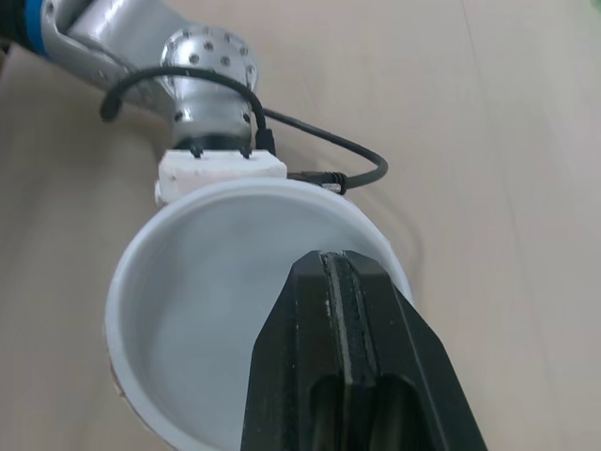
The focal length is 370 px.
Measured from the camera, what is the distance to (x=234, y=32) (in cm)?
30.6

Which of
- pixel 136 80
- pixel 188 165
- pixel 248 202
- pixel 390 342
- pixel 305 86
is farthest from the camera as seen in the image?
pixel 305 86

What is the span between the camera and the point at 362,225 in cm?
9.8

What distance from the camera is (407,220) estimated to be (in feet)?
0.842

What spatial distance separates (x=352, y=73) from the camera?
30.3cm

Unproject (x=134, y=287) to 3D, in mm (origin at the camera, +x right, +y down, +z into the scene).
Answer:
(-42, 15, 92)

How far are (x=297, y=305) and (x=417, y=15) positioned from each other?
0.366m

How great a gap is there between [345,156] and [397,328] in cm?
21.7

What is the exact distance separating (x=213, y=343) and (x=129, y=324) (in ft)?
0.077

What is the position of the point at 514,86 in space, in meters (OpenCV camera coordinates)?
(0.187, -0.124, 0.322)

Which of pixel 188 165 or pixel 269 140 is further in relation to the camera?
pixel 269 140

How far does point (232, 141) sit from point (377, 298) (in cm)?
16.4

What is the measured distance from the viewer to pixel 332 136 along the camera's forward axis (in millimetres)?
263

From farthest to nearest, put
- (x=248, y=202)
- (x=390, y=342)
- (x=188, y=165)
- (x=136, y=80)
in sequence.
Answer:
(x=136, y=80)
(x=188, y=165)
(x=248, y=202)
(x=390, y=342)

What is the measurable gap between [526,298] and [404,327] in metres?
0.228

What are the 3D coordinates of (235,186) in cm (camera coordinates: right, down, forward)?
(-1.8, -1.1, 9.7)

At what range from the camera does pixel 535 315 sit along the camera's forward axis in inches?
9.49

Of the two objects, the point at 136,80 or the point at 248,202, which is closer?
the point at 248,202

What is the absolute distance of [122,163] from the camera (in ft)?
0.822

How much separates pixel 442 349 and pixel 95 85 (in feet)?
0.819

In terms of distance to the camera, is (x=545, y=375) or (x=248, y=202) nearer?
(x=248, y=202)

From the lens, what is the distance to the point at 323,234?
104mm

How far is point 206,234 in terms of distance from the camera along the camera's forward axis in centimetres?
10.1
